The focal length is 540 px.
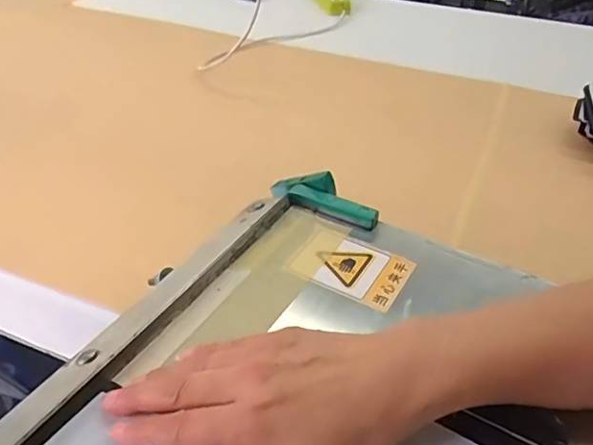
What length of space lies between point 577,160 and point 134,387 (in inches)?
29.02

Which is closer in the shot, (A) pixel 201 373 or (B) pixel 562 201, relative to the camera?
(A) pixel 201 373

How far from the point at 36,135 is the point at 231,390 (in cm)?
88.6

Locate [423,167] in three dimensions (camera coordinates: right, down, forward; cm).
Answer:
(20.0, -8.6, 84.2)

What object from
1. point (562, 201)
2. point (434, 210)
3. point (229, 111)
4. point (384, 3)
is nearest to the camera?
point (562, 201)

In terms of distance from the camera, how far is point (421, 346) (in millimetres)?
282

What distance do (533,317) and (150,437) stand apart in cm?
21.7

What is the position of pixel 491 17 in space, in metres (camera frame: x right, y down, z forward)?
(0.518, -0.542, 1.397)

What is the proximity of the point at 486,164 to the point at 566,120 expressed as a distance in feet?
0.57

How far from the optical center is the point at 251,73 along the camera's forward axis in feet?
3.27

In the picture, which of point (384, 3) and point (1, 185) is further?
point (384, 3)

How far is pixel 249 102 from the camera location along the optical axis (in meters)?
0.97

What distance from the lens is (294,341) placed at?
0.30 m

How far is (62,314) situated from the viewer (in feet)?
1.93

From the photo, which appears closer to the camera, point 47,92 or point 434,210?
point 434,210

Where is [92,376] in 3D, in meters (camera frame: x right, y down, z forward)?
(-0.117, 0.088, 0.325)

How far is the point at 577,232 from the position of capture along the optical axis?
0.78 m

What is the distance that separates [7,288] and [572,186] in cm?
74.2

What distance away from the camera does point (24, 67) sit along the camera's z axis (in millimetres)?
995

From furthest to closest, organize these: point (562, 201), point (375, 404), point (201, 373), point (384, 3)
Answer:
point (384, 3), point (562, 201), point (201, 373), point (375, 404)

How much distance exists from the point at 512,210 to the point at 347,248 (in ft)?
1.55

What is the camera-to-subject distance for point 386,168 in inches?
33.72

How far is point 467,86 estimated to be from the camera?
0.98 m
